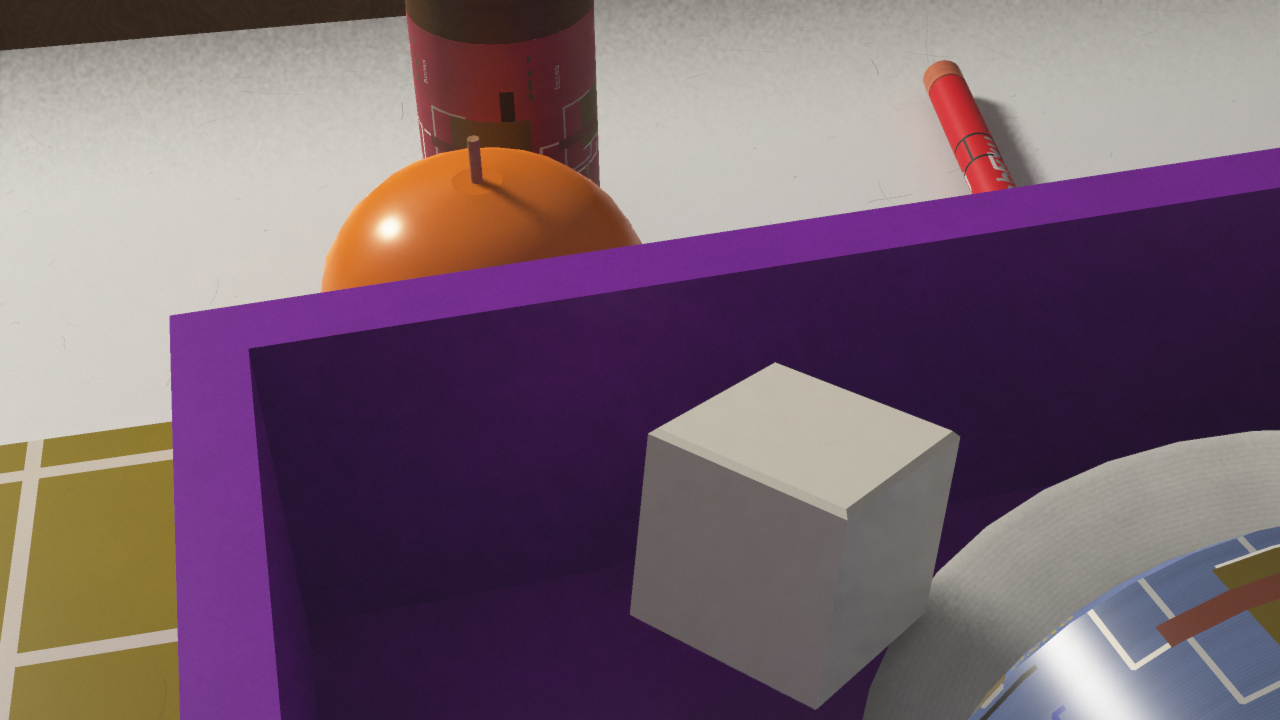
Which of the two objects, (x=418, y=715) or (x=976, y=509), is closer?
(x=418, y=715)

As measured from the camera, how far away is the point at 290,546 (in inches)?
12.15

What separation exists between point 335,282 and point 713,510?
129 mm

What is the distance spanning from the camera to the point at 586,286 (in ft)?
0.957

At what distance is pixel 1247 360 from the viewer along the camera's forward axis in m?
0.344

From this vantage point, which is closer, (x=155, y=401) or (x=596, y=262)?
(x=596, y=262)

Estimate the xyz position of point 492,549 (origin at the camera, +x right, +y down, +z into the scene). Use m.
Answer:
(-0.030, 0.039, 0.324)

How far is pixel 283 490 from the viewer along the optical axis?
0.301 meters

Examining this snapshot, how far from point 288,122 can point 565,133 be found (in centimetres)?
13.8

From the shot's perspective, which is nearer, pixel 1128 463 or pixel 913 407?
pixel 1128 463

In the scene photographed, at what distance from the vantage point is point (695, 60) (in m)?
0.513

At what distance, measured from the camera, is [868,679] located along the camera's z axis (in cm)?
31.1

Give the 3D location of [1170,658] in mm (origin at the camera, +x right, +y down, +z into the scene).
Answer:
(52, 29, 155)

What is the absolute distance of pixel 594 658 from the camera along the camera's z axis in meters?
0.316

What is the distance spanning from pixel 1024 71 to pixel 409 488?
283mm

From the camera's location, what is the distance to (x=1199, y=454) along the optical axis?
0.281m

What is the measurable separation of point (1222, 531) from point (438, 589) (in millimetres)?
152
